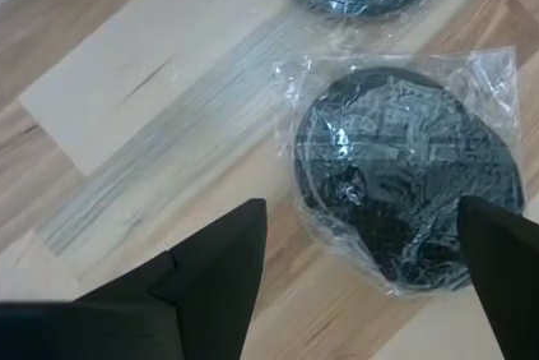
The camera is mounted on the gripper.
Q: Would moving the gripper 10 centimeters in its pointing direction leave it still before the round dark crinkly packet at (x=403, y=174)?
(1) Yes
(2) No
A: (2)
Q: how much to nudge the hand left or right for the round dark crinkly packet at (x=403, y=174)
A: 2.0 centimeters to the right
